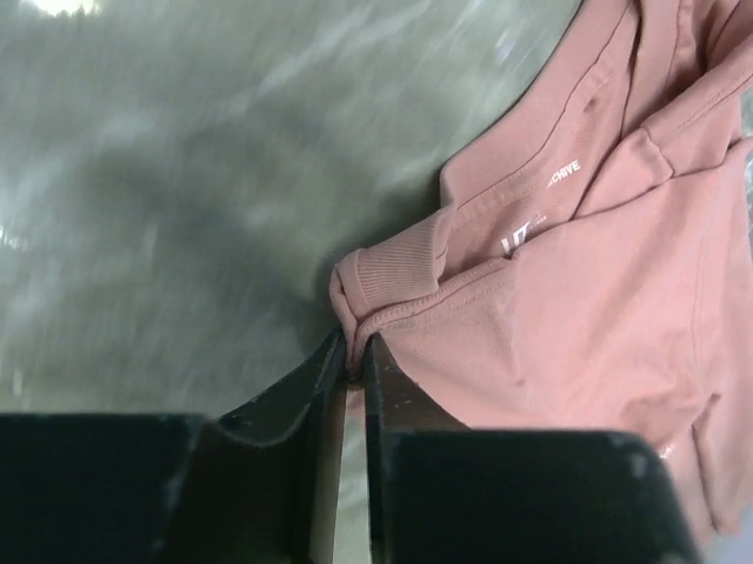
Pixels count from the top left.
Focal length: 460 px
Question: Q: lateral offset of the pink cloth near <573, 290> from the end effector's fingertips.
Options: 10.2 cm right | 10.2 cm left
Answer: 10.2 cm right

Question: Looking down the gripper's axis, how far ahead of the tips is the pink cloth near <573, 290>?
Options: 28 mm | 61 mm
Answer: 61 mm

